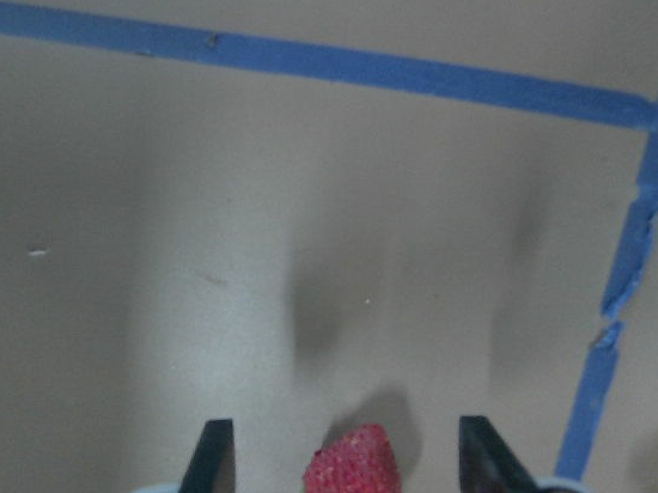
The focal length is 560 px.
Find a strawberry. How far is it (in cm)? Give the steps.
Position in the image: (351, 478)
Edge pixels: (303, 477), (398, 477)
Size in pixels = 398 - 303 = 95 px
Real size ≈ 3.1 cm
Distance from the camera = focal length · real size / size in pixels = 560 · 3.1 / 95 = 18.3 cm
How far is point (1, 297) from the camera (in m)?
0.191
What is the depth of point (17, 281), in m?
0.189
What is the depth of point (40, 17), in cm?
17.4
